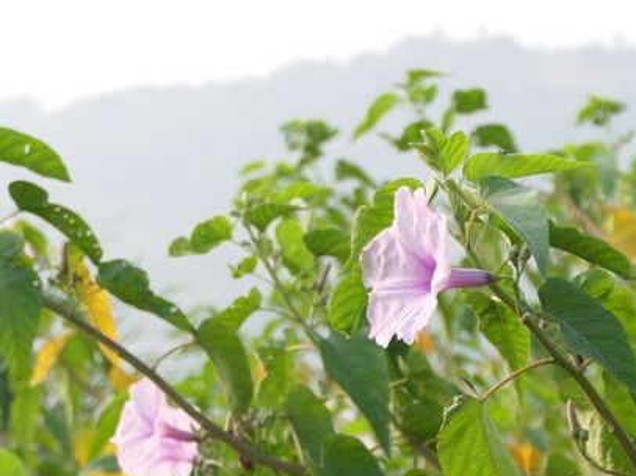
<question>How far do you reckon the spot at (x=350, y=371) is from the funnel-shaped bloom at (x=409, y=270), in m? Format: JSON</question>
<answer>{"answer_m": 0.405}</answer>
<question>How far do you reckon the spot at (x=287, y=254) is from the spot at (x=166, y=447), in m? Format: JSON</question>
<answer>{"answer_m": 0.184}</answer>
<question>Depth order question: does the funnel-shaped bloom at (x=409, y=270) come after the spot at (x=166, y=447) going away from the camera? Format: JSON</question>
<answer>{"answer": false}</answer>
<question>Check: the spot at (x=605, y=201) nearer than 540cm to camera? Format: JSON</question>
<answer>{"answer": true}</answer>
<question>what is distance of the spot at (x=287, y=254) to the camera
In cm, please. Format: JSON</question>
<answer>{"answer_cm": 206.8}</answer>
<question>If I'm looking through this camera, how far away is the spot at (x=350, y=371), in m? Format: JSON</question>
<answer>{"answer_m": 1.862}</answer>
